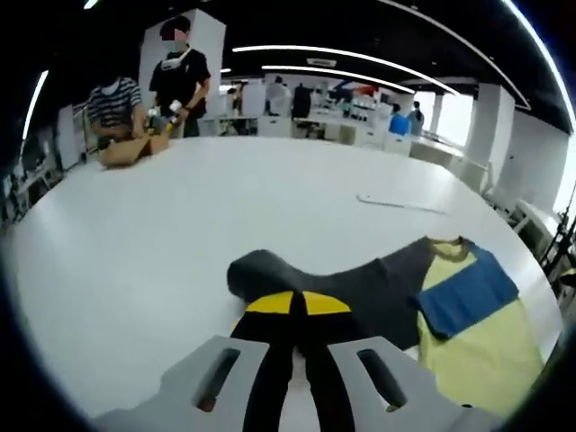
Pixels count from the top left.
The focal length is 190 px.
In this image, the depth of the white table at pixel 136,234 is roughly 0.28 m.
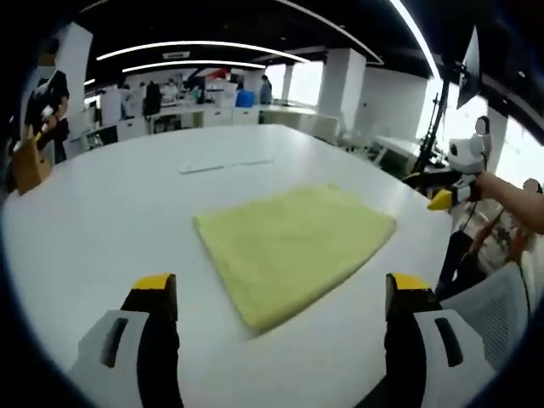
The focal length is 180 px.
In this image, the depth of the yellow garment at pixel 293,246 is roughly 0.27 m.
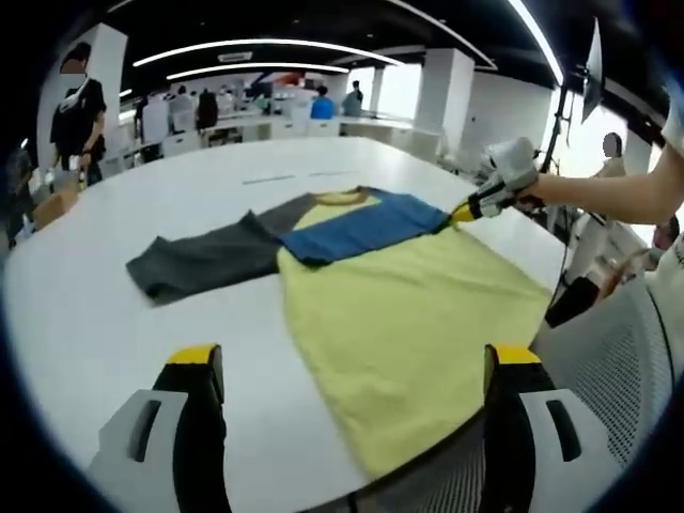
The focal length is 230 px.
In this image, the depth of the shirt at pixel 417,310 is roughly 0.24 m.
